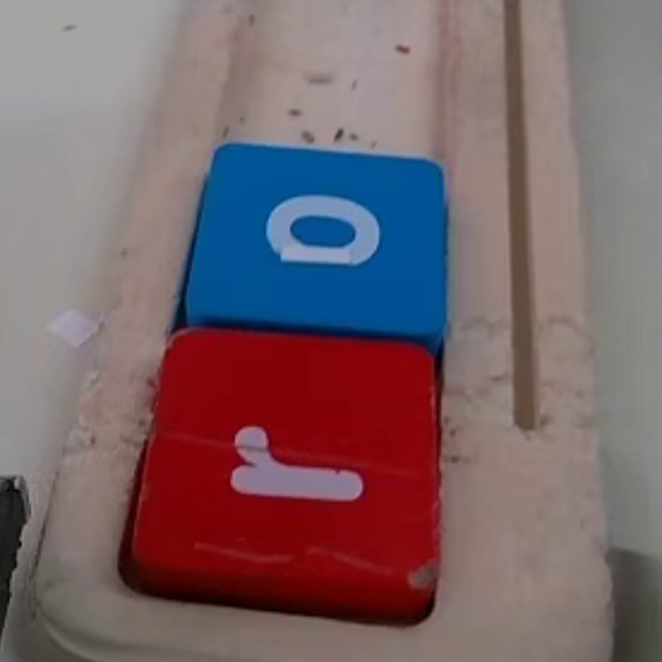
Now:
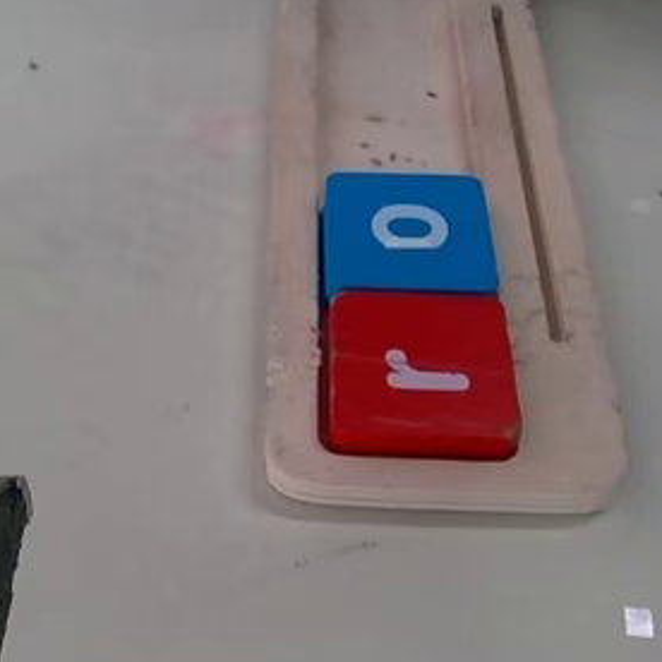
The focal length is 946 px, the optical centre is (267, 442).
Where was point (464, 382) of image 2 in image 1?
moved
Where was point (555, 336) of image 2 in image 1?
moved
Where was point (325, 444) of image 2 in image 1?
moved
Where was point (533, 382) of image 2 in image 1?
moved
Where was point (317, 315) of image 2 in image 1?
moved
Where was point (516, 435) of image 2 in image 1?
moved
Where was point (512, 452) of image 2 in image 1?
moved
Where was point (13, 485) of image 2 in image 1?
on the gripper
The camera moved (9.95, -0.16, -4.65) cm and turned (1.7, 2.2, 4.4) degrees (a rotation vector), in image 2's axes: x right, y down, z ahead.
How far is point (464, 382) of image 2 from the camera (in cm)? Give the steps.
In image 1: it moved, so can't triangulate
Depth ~ 15.3 cm
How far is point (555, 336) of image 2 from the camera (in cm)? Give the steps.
In image 1: it moved, so can't triangulate
Depth ~ 16.7 cm
